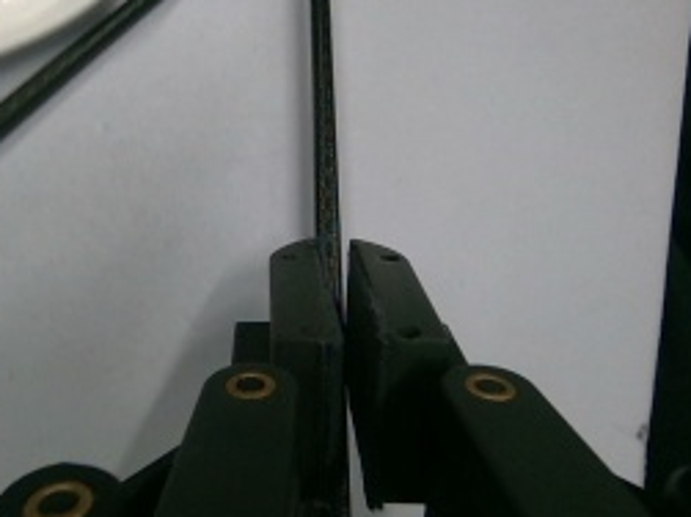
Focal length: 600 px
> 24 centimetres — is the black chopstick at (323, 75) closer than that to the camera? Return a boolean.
true
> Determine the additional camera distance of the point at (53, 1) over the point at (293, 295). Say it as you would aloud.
four centimetres
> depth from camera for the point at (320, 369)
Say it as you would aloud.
eight centimetres
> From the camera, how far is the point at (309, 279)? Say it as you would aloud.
nine centimetres
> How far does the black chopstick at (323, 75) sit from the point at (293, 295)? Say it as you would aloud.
eight centimetres
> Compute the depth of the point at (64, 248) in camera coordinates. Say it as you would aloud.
eleven centimetres
